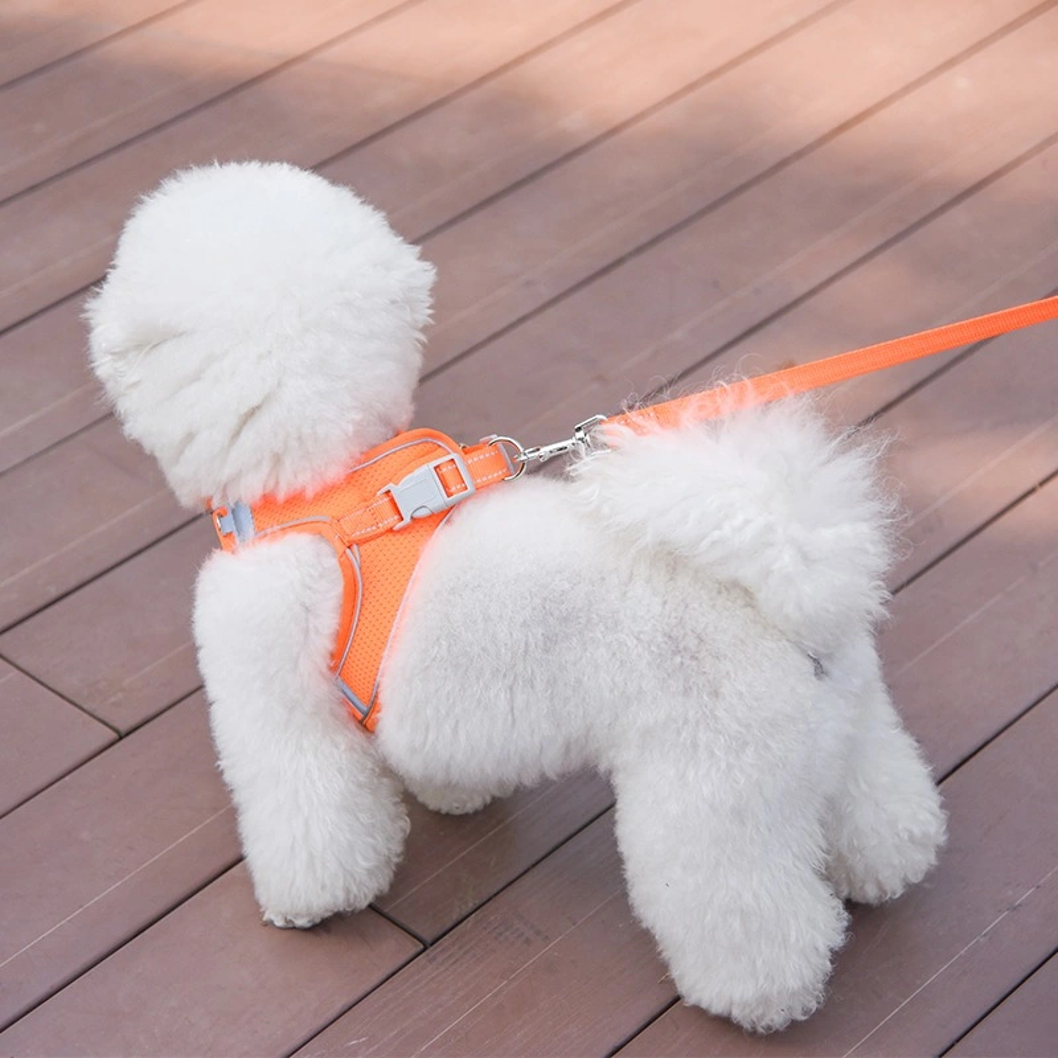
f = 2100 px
Prompt: How wide is the orange harness located at x=374, y=538 from the gripper's point of view (inches)? Leave out the unit.
Response: 4.7

Prompt: What gripper opening do I need for the plastic side-release buckle located at x=429, y=489 (inches)? Leave out the unit.
Response: 0.9

Prompt: Work out how far the metal leash clasp is from the camera's viewpoint. Report lengths in inches. Leave out the unit.
Response: 39.9

Prompt: What's the depth to the plastic side-release buckle located at x=429, y=489 (inches)? Leave out the unit.
Response: 38.1

Prompt: how long the metal leash clasp is (inches)? Leave out the unit.
Response: 2.3

Prompt: the depth at the orange harness located at x=374, y=538 (inches)? Leave out the unit.
Response: 38.2

